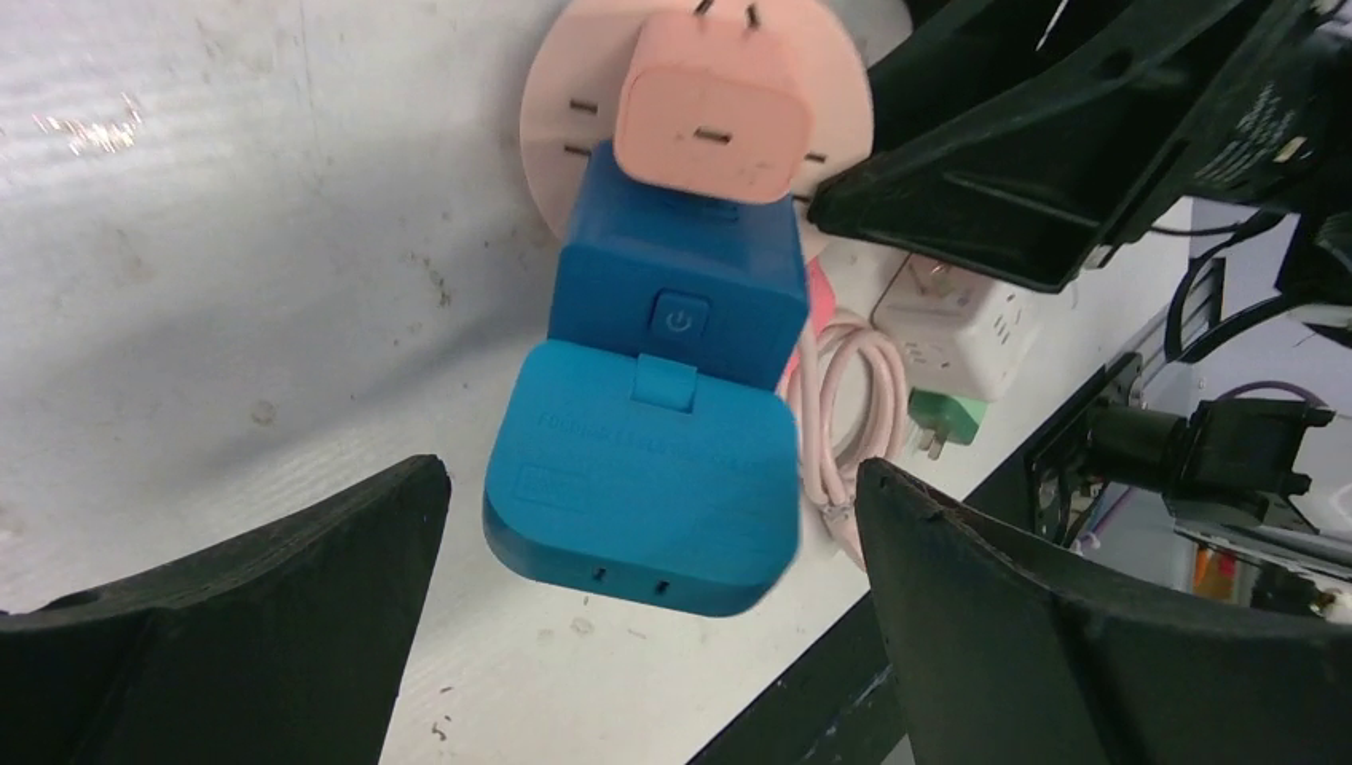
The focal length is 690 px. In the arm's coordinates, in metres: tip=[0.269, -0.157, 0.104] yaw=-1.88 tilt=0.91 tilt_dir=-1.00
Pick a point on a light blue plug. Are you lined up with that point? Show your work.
Light blue plug: at (646, 480)
Spot straight below the gripper: (648, 469)
Error right in the image ~ -0.008 m
Error up in the image ~ 0.003 m
Image right, in the arm's axes = (cos(yaw), sin(yaw)) = (cos(-1.88), sin(-1.88)) = (-0.304, -0.953)
Image up, in the arm's axes = (-sin(yaw), cos(yaw)) = (0.953, -0.304)
Move = error right * image right + error up * image up = -0.008 * (-0.304, -0.953) + 0.003 * (0.953, -0.304) = (0.005, 0.007) m
Target = tip + move = (0.269, -0.157) + (0.005, 0.007) = (0.274, -0.150) m
Distance to move = sqrt(0.005**2 + 0.007**2) = 0.009 m
Lined up (within 0.02 m)? 0.009 < 0.02, so yes
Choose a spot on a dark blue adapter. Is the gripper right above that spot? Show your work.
Dark blue adapter: at (684, 289)
Spot straight below the gripper: (648, 469)
Error right in the image ~ 0.010 m
Error up in the image ~ 0.038 m
Image right, in the arm's axes = (cos(yaw), sin(yaw)) = (cos(-1.88), sin(-1.88)) = (-0.304, -0.953)
Image up, in the arm's axes = (-sin(yaw), cos(yaw)) = (0.953, -0.304)
Move = error right * image right + error up * image up = 0.010 * (-0.304, -0.953) + 0.038 * (0.953, -0.304) = (0.033, -0.021) m
Target = tip + move = (0.269, -0.157) + (0.033, -0.021) = (0.302, -0.178) m
Distance to move = sqrt(0.033**2 + (-0.021)**2) = 0.039 m
Lined up (within 0.02 m)? 0.039 >= 0.02, so no
